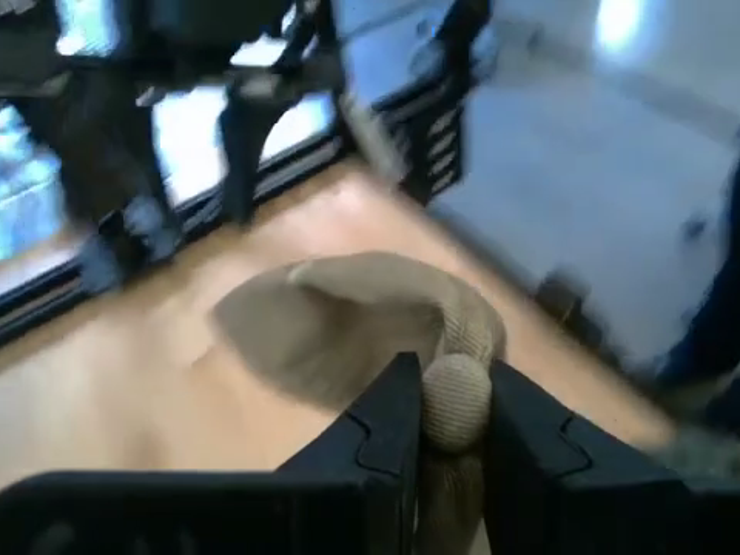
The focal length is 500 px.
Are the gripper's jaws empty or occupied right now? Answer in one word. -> Occupied
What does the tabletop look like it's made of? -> Light-coloured wood
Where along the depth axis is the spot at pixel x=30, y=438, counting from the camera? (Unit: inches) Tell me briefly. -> The camera is 23.0 in from the spot at pixel x=30, y=438.
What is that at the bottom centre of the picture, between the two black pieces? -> It is a bunched-up part of a tan, ribbed piece of cloth.
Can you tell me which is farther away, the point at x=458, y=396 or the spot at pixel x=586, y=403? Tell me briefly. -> The more distant is the spot at pixel x=586, y=403.
